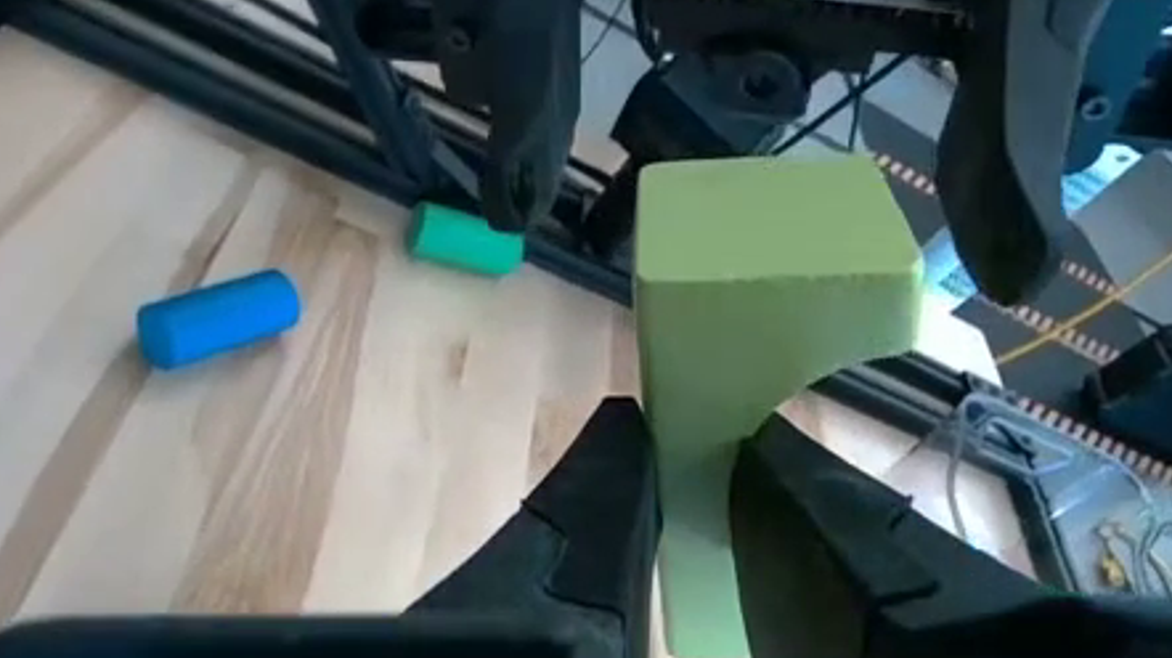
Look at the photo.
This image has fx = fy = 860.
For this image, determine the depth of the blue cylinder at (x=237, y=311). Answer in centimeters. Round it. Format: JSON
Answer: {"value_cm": 37}
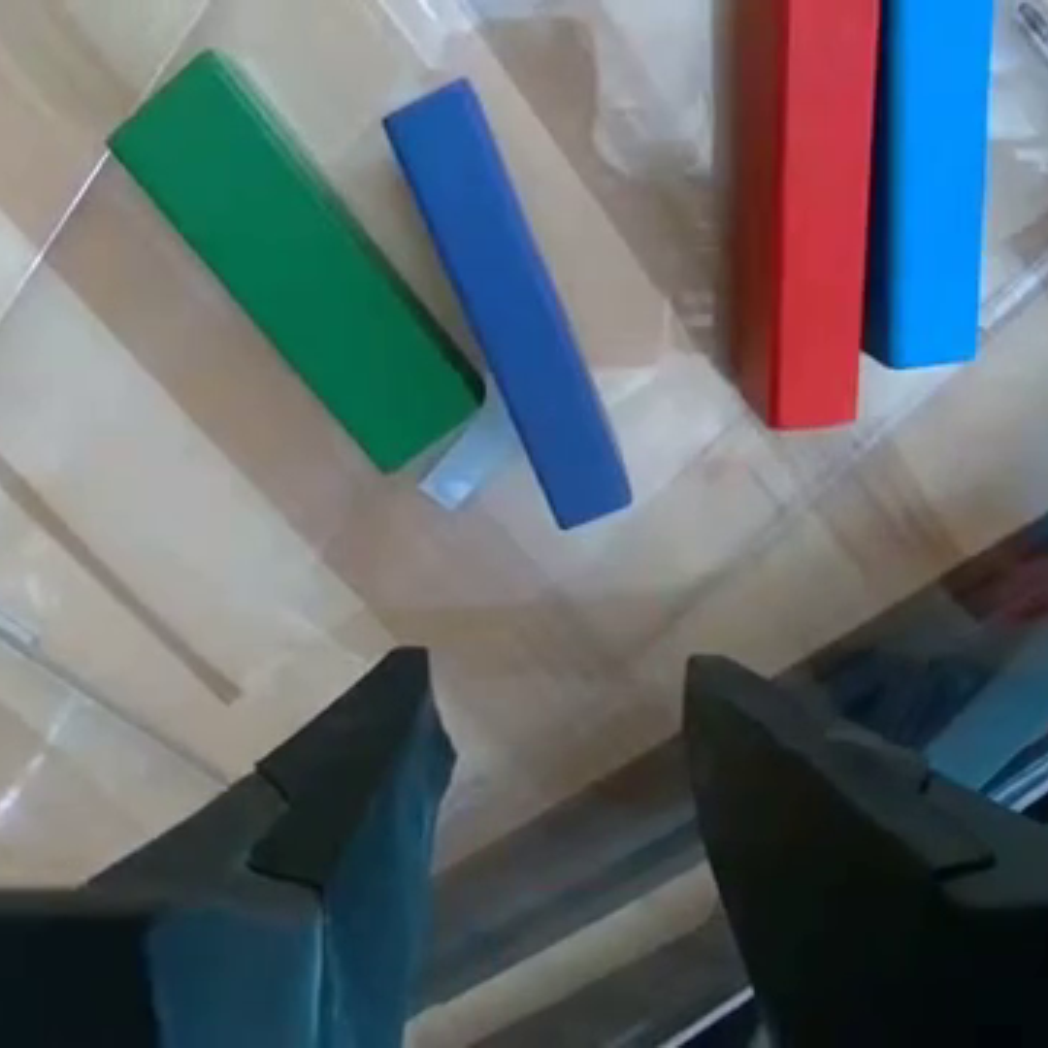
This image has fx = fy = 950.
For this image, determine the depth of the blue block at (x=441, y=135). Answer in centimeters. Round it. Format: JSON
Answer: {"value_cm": 14}
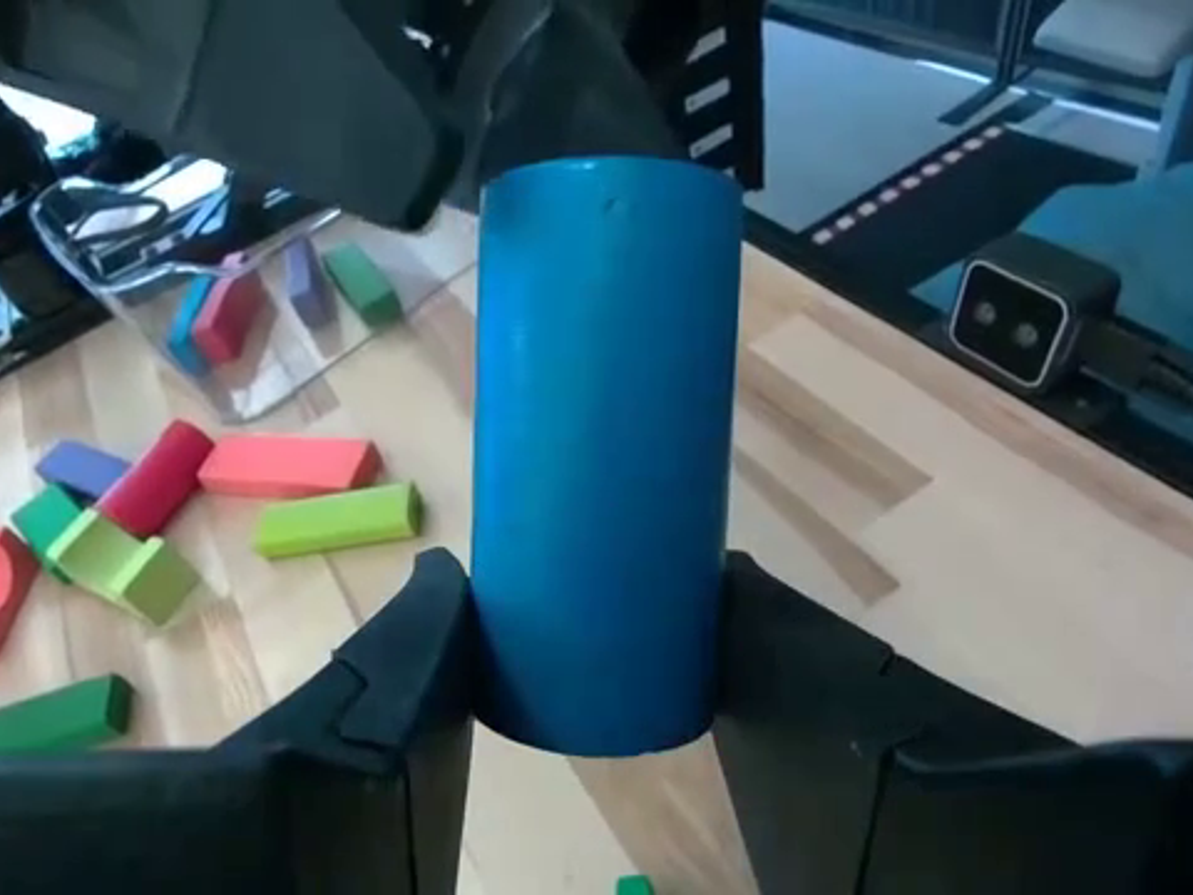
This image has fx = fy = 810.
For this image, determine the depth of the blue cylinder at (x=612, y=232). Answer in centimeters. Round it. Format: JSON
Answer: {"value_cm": 8}
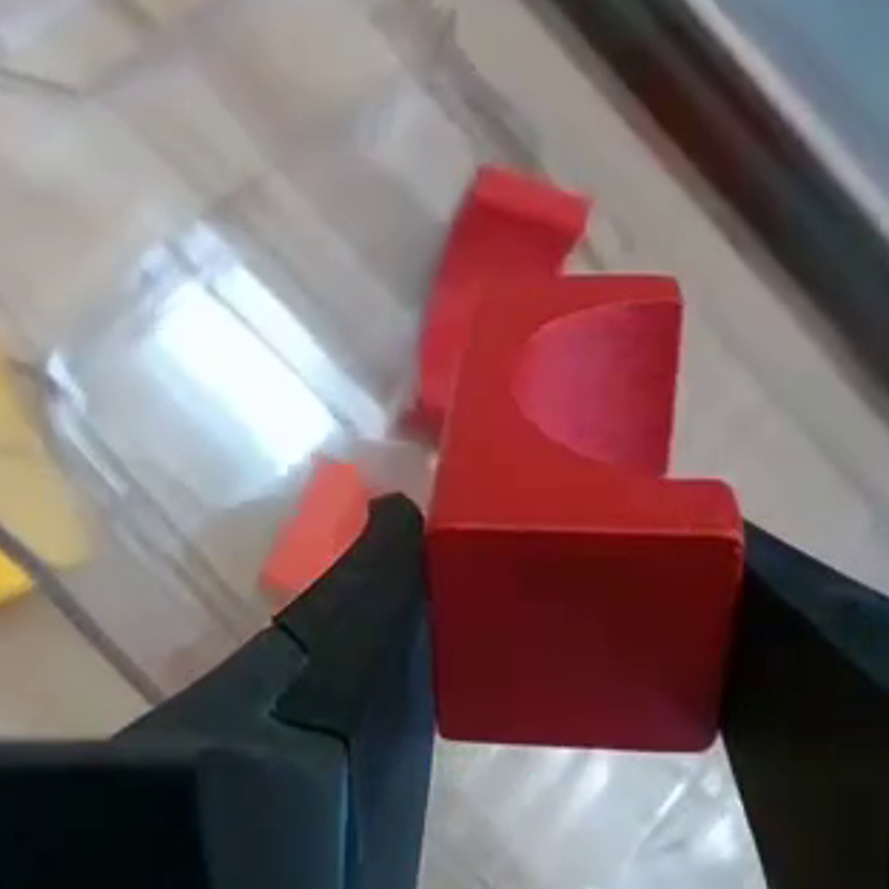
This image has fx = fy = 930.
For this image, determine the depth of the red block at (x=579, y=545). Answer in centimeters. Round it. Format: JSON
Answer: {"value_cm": 8}
